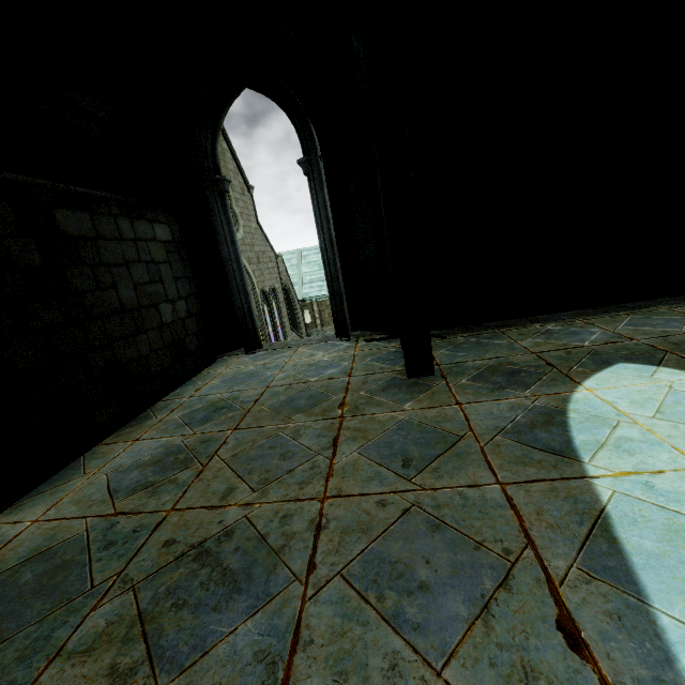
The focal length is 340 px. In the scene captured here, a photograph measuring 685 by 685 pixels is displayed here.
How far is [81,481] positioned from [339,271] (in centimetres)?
494

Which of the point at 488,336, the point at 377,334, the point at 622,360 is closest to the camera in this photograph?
the point at 622,360

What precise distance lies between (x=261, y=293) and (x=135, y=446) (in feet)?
69.4

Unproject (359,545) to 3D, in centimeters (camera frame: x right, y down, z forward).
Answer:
(10, 118, 200)

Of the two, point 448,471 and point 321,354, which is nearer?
point 448,471

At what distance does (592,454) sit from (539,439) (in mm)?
343

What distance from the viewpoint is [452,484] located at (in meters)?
2.36

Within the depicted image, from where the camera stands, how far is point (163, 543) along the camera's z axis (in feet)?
7.50

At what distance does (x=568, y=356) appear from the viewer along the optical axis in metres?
4.11

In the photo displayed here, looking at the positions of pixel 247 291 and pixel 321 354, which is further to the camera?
pixel 247 291

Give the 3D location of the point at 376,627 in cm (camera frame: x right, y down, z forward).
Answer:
(15, 129, 155)

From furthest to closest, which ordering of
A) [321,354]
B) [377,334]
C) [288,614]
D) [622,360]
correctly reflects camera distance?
[377,334] → [321,354] → [622,360] → [288,614]

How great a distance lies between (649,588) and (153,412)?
5094 millimetres

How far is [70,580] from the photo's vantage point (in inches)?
83.3

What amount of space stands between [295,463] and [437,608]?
62.5 inches

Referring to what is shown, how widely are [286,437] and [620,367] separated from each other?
11.7 ft

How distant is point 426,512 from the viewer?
7.07ft

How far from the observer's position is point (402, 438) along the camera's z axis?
3020 mm

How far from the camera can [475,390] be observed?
145 inches

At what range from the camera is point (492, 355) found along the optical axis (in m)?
4.58

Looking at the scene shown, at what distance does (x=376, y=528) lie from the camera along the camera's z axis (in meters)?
2.10

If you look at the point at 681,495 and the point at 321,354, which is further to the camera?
the point at 321,354

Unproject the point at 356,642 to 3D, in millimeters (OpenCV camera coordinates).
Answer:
(63, 1317, 1503)
